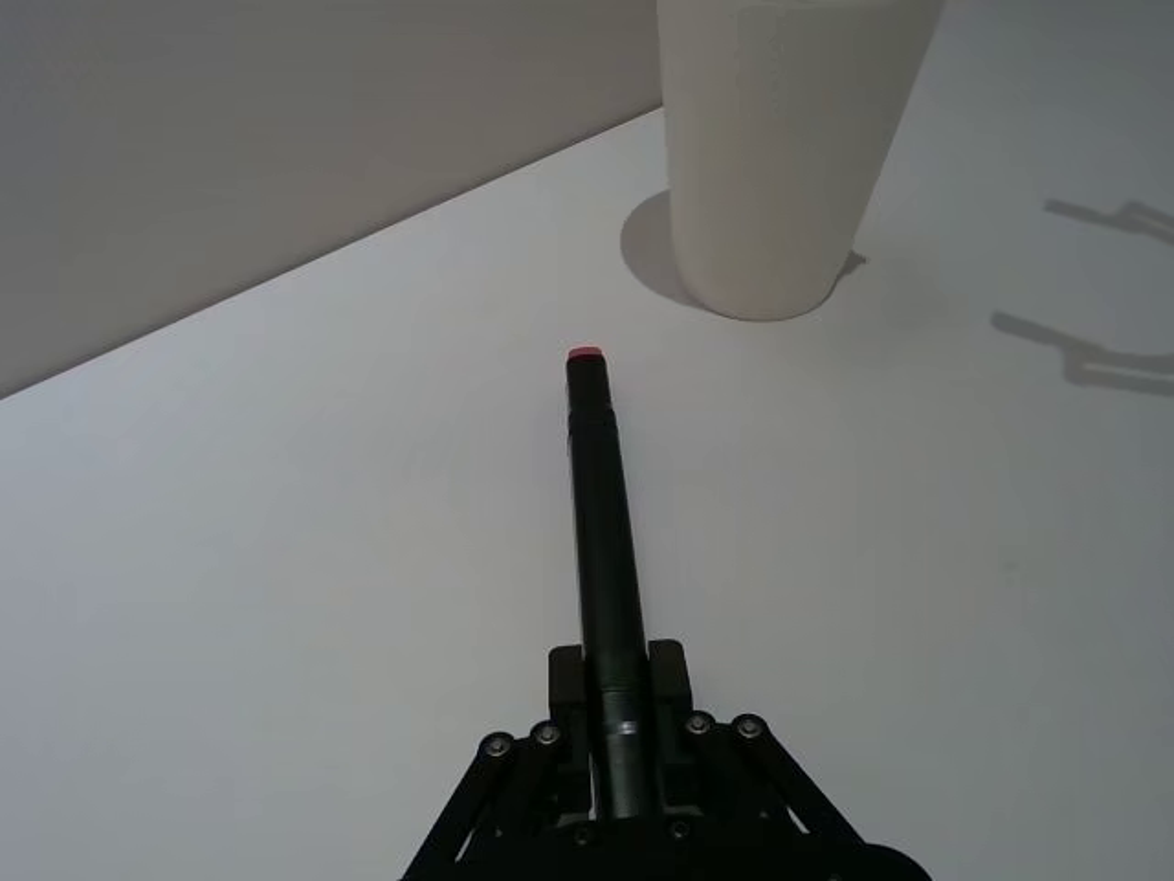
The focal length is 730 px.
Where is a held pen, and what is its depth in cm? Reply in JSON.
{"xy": [602, 524], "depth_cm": 18.1}
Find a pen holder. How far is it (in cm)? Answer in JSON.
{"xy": [791, 145], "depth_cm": 20.5}
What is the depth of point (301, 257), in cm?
30.2
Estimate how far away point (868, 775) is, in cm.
16.8
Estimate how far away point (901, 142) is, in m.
0.35
